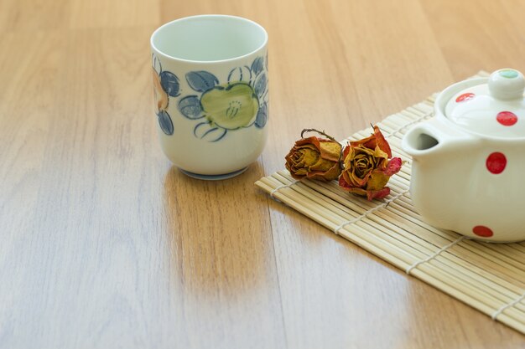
the cup base @ (213, 176) distance to camera (inches): 28
the white ceramic teacup @ (211, 94) distance to camera (inches): 26
the cup rim @ (208, 16) distance to camera (inches): 28
